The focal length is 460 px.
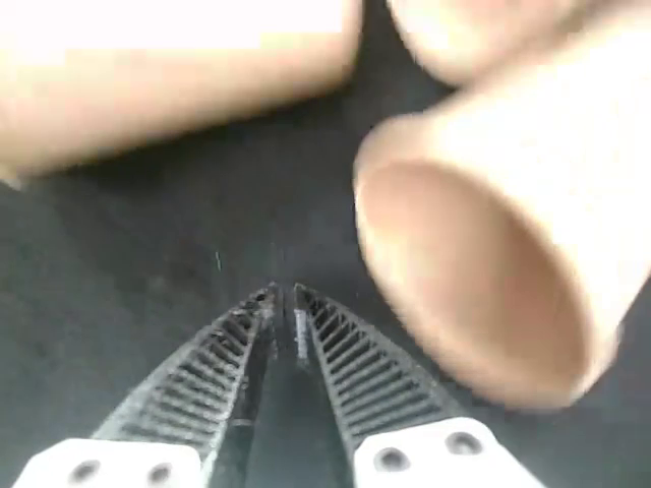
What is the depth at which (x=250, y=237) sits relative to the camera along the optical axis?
5.69 inches

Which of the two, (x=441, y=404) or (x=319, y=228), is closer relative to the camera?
(x=441, y=404)

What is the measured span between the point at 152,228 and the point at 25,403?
2.33 inches

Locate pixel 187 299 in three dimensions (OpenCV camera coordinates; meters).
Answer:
(-0.040, 0.019, 0.139)

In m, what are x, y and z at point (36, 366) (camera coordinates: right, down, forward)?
(-0.080, 0.036, 0.130)

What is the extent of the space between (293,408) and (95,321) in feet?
0.208

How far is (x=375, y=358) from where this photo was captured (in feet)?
0.326

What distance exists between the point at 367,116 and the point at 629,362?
0.418 ft

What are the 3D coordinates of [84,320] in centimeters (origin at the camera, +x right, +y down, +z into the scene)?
(-6.8, 2.4, 13.4)

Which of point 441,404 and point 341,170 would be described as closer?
point 441,404

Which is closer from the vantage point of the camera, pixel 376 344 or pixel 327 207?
pixel 376 344

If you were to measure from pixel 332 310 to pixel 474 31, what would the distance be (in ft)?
0.362

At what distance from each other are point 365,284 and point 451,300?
0.027 metres

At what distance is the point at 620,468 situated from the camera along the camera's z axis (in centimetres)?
16.1

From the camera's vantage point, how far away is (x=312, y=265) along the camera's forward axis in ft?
0.483

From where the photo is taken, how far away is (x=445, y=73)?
0.159 metres

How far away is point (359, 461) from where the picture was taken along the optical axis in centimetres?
7.5

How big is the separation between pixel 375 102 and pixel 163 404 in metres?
0.114

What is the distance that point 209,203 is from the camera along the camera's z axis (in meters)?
0.143

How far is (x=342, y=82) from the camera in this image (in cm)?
15.4

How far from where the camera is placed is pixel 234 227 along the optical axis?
5.66 inches
